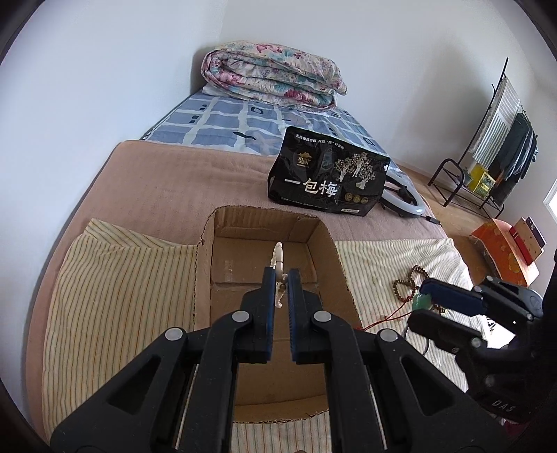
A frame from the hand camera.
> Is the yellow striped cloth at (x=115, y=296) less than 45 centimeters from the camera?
yep
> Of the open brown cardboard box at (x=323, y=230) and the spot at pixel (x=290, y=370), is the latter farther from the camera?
nope
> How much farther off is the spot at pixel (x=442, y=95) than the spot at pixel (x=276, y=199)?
Roughly 86.1 centimeters farther from the camera.
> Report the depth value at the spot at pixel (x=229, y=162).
It's 47.8 centimeters away.
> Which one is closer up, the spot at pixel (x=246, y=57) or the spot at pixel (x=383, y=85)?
The spot at pixel (x=246, y=57), I think.
